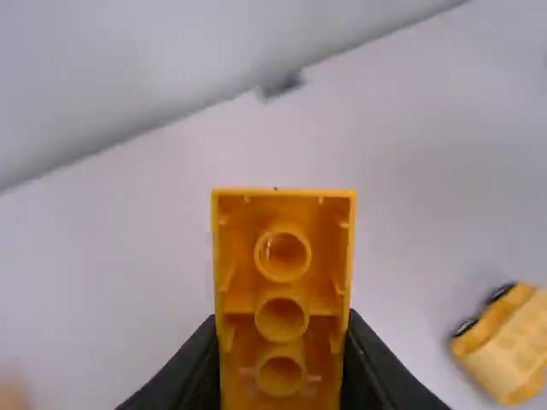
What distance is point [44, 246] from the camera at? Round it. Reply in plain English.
Estimated at 32cm.
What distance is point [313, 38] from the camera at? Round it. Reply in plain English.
Estimated at 45cm.
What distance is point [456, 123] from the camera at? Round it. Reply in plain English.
Estimated at 40cm.
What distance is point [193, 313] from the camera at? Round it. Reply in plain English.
Estimated at 29cm.
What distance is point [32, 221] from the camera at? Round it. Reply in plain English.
Estimated at 33cm.
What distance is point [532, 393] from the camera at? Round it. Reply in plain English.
Estimated at 23cm.
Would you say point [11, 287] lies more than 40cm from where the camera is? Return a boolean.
false
